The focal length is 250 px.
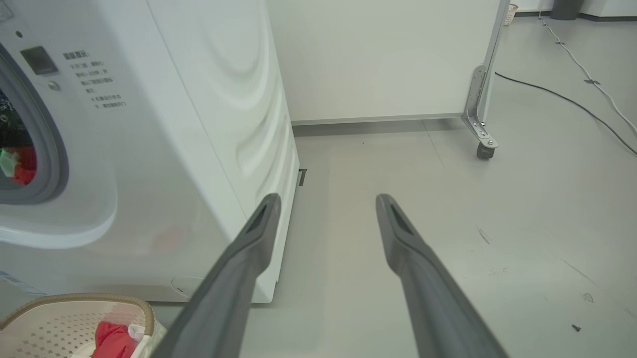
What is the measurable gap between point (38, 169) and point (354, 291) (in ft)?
1.742

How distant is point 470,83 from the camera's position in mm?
774

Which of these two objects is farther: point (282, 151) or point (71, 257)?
point (282, 151)

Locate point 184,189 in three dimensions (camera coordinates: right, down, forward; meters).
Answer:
(-0.139, -0.006, 0.266)

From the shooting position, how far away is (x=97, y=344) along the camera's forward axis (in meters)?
0.445

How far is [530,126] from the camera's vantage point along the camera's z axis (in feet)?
2.880

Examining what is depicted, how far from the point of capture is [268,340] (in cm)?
46.4

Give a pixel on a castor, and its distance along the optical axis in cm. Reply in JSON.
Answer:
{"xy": [485, 149], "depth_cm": 73.4}

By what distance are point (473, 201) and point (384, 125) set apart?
0.478 metres

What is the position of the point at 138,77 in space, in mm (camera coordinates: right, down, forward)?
(-137, -92, 190)

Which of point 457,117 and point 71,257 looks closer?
point 71,257

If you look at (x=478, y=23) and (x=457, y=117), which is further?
(x=457, y=117)

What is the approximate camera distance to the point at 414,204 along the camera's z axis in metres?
0.672

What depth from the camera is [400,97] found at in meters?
0.818

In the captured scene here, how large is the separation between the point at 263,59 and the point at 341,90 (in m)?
0.372

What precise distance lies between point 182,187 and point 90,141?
0.102 m

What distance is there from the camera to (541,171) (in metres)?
0.700

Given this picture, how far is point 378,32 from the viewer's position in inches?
27.37
